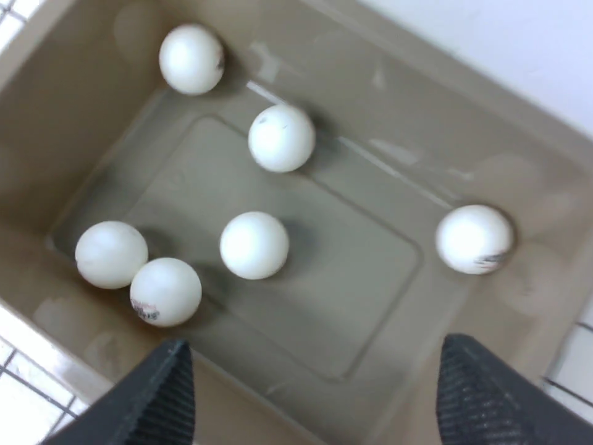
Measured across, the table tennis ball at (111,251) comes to 3.2 cm.
